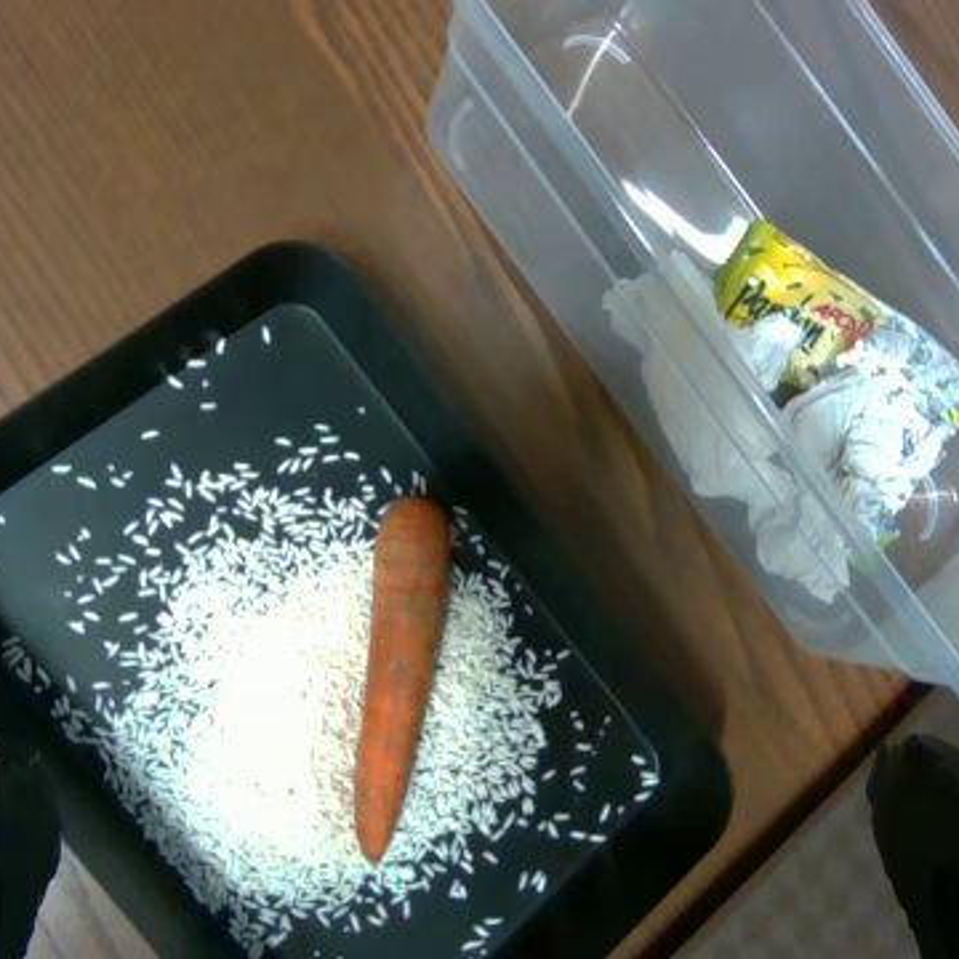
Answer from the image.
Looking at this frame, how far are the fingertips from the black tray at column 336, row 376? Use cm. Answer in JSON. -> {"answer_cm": 25.9}
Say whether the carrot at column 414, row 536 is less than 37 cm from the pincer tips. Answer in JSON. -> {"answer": true}
